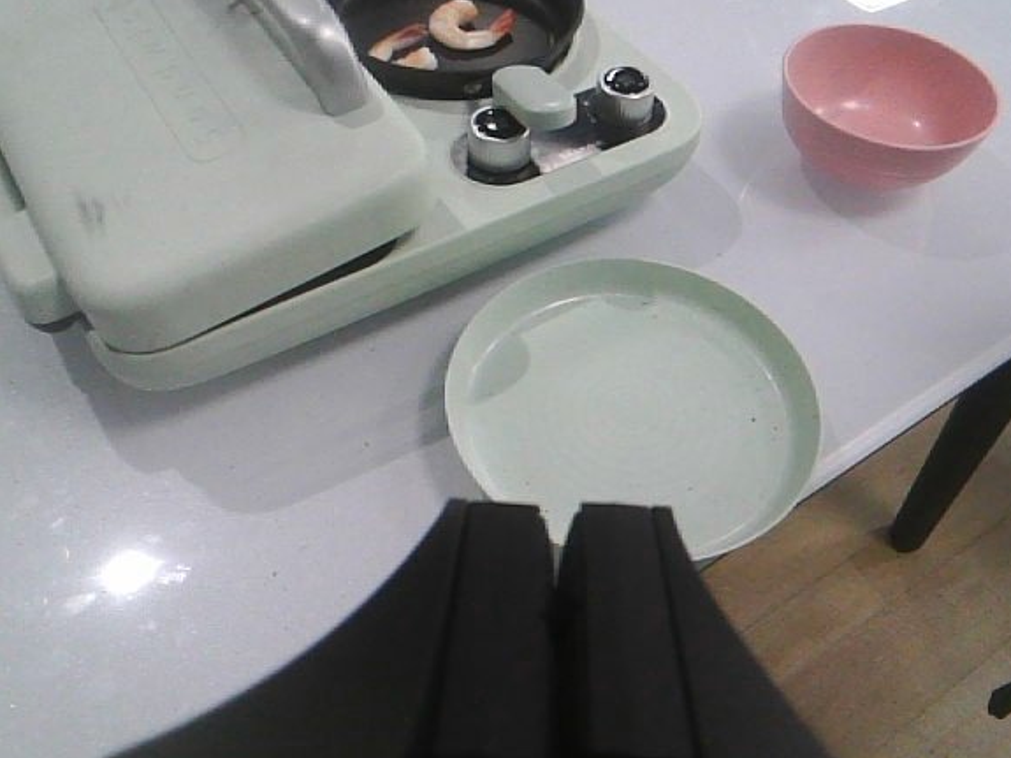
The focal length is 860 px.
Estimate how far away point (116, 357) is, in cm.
37.2
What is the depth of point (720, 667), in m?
0.082
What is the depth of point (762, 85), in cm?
63.6
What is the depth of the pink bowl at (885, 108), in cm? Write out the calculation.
Real span ≈ 13.7 cm
Opposite edges: (783, 106), (999, 106)
Span in pixels = 999 - 783 = 216 px
Depth = focal length * real span / span in pixels = 860 * 13.7 / 216 = 54.5 cm
